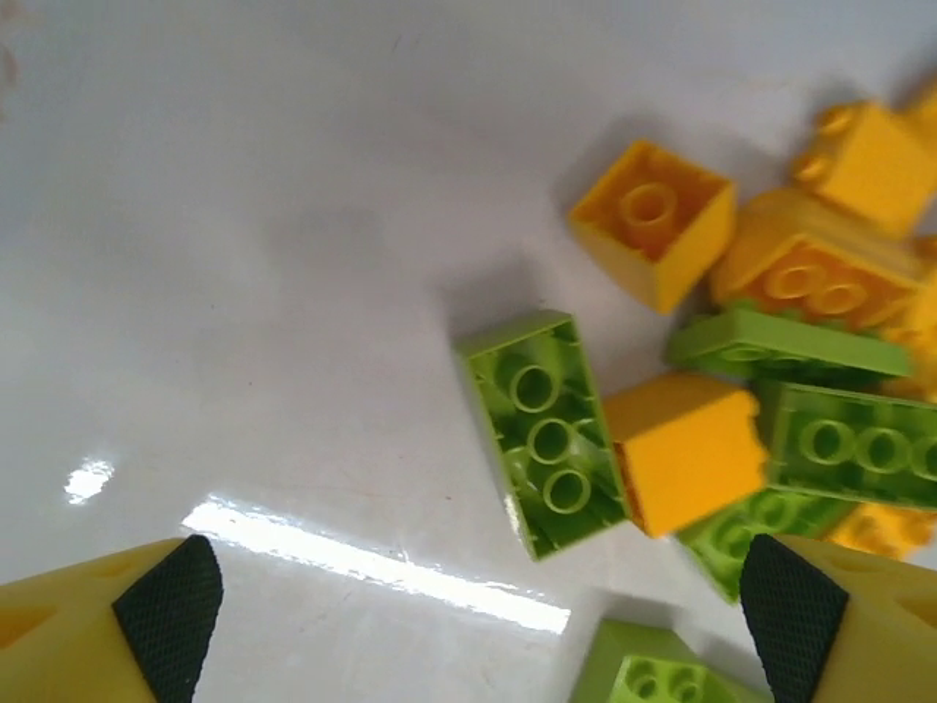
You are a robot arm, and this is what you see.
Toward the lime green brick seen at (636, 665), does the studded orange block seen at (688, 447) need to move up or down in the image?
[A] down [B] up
A
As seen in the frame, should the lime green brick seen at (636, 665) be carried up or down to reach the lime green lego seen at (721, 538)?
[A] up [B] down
A
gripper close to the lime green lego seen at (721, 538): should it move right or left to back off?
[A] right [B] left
B
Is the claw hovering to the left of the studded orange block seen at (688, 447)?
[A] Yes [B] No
A
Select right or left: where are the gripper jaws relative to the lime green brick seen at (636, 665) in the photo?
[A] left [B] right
A
